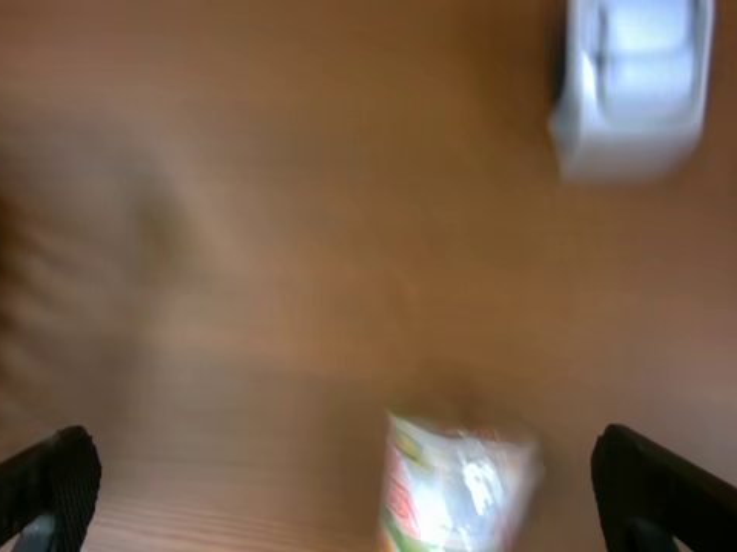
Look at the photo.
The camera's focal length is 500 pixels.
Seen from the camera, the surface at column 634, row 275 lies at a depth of 38.7 cm.
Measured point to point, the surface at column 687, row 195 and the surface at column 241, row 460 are 39.7 cm apart.
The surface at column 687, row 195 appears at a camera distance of 39.6 cm.
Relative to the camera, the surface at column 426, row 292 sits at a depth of 38.2 cm.
